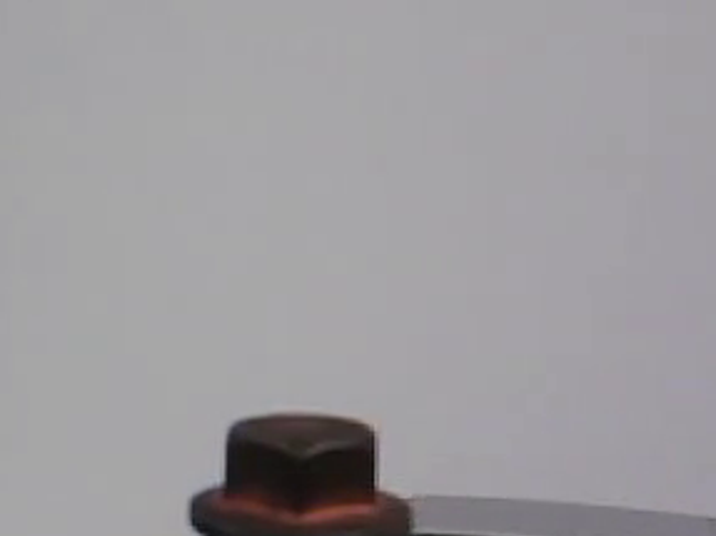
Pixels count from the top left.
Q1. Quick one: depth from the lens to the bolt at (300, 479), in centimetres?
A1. 10.8 centimetres

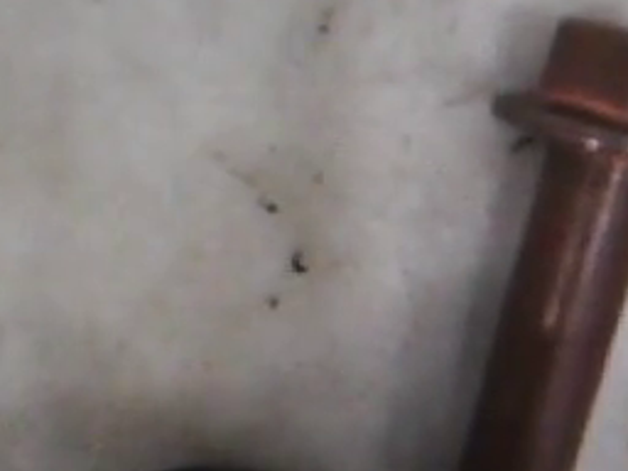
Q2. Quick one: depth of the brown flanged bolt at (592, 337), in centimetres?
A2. 10.7 centimetres

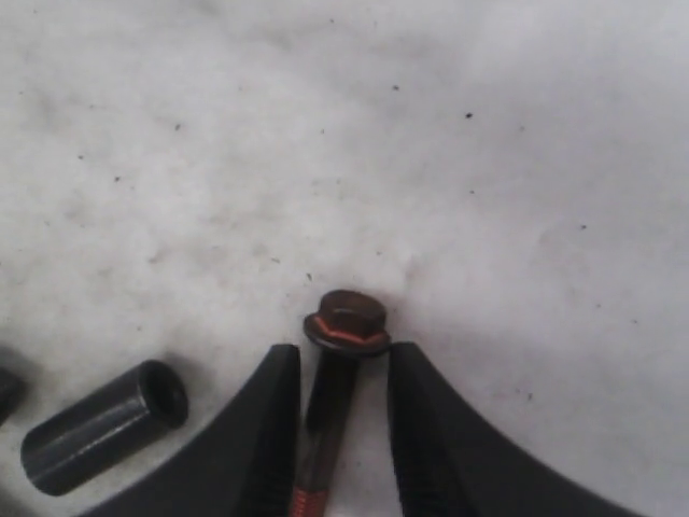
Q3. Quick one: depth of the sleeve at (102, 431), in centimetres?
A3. 12.2 centimetres

